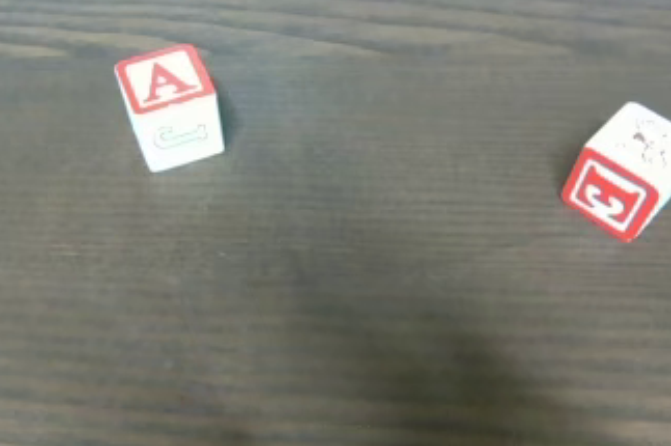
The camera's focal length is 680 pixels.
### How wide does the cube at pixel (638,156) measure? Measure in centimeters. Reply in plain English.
From the image, the width of the cube at pixel (638,156) is estimated at 3.1 centimeters.

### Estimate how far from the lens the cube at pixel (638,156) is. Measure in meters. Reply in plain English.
Seen from the camera, the cube at pixel (638,156) lies at a depth of 0.221 meters.

